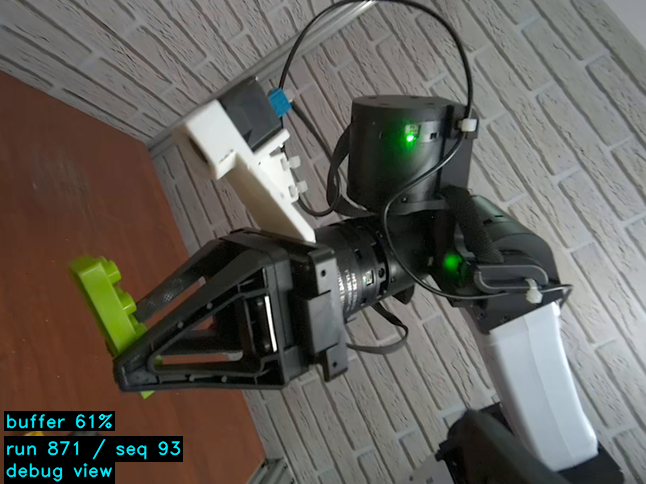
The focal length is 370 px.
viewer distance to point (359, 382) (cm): 77
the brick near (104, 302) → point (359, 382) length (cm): 67
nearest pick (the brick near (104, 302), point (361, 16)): brick near (104, 302)
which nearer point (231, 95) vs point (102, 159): point (231, 95)
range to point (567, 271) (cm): 73
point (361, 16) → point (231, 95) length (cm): 73
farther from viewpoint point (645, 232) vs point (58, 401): point (645, 232)
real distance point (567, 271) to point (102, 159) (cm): 89
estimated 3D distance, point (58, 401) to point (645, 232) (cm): 93
